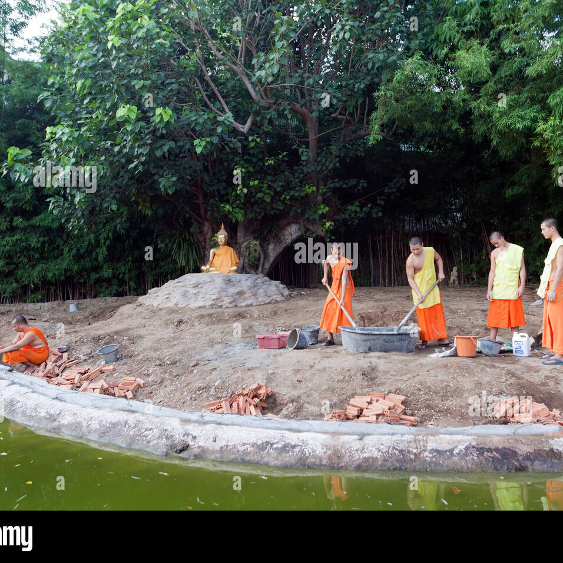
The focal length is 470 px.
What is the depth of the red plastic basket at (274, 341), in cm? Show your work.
Endpoints: (256, 340), (287, 337)
Real size: about 35.8 cm
Size in pixels = sqrt((287 - 256)^2 + (340 - 337)^2) = 31 px
Depth = focal length * real size / size in pixels = 470 * 35.8 / 31 = 542.8 cm
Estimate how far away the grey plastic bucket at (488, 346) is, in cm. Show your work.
Endpoints: (478, 342), (502, 342)
Real size: about 25.7 cm
Size in pixels = 502 - 478 = 24 px
Depth = focal length * real size / size in pixels = 470 * 25.7 / 24 = 503.3 cm
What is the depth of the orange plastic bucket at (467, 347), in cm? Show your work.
Endpoints: (455, 346), (476, 346)
Real size: about 20.5 cm
Size in pixels = 476 - 455 = 21 px
Depth = focal length * real size / size in pixels = 470 * 20.5 / 21 = 458.8 cm
